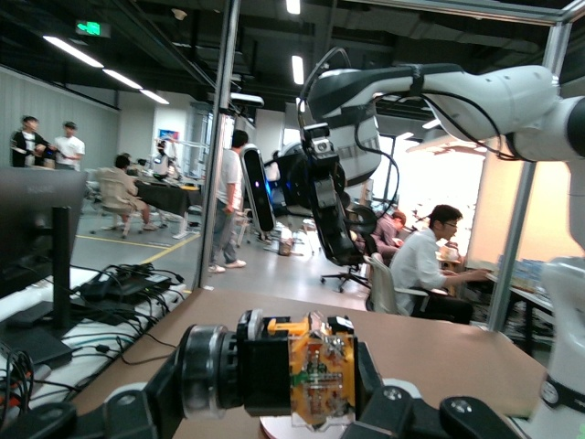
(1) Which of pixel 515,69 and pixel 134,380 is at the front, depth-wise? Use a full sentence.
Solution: In this photo, of pixel 515,69 and pixel 134,380, the one closer to the camera is pixel 515,69.
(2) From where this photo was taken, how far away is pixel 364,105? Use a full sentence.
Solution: Along the camera's viewing axis, pixel 364,105 is 47.1 centimetres out.
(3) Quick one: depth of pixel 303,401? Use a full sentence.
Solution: The depth of pixel 303,401 is 12.8 centimetres.
